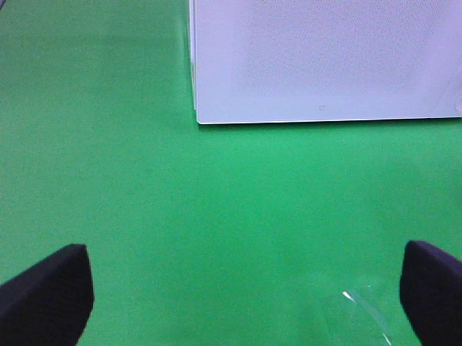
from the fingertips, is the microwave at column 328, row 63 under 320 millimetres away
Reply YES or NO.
NO
